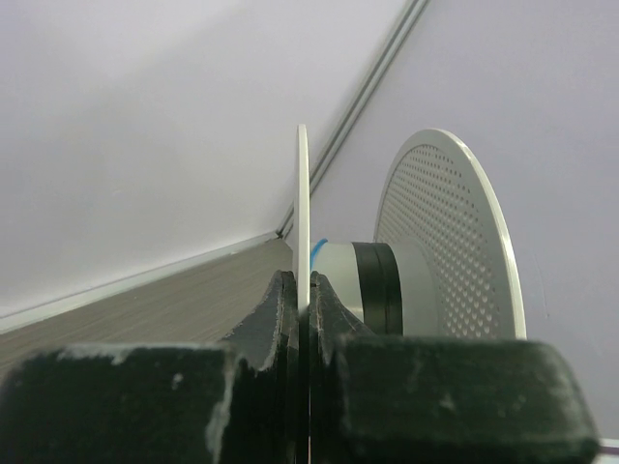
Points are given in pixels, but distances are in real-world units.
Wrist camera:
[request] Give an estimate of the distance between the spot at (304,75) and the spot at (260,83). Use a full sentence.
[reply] Measured in 3D, the distance from the spot at (304,75) to the spot at (260,83) is 10.5 centimetres.
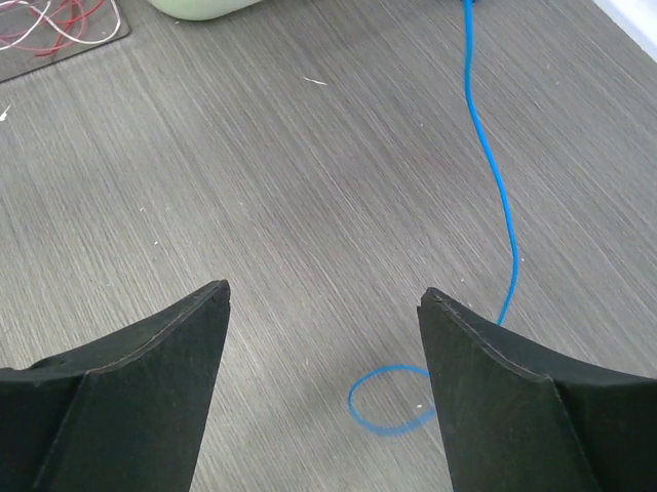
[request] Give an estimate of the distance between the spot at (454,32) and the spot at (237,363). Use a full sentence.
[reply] Measured in 3D, the distance from the spot at (454,32) to the spot at (237,363) is 39.2 centimetres.
